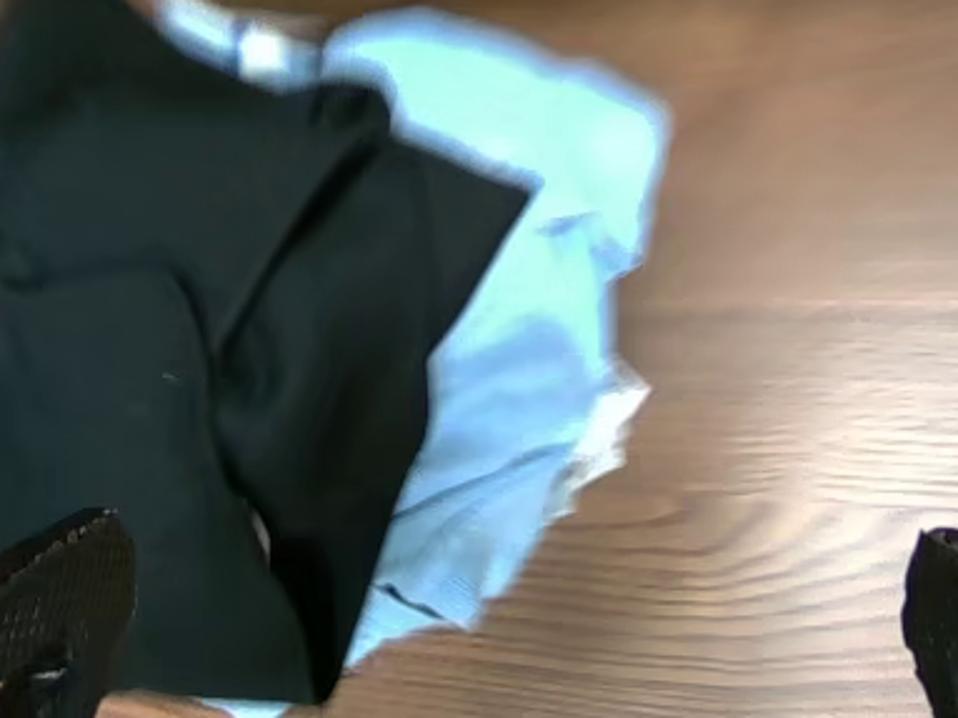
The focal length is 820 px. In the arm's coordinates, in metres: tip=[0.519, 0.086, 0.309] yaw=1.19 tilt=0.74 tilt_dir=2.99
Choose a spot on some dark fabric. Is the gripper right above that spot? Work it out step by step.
Dark fabric: pixel (191, 276)
Where the gripper would land: (652, 503)
Offset right in the image ≈ -0.103 m
Offset up in the image ≈ 0.059 m
Image right, in the arm's axes = (cos(yaw), sin(yaw)) = (cos(1.19), sin(1.19)) = (0.372, 0.928)
Image up, in the arm's axes = (-sin(yaw), cos(yaw)) = (-0.928, 0.372)
Move = offset right · image right + offset up · image up = -0.103 · (0.372, 0.928) + 0.059 · (-0.928, 0.372) = (-0.093, -0.074) m
Goal = tip + move = (0.519, 0.086) + (-0.093, -0.074) = (0.426, 0.012) m
Length of the move = √((-0.093)² + (-0.074)²) = 0.119 m
Lined up (within 0.02 m)? 0.119 ≥ 0.02, so no
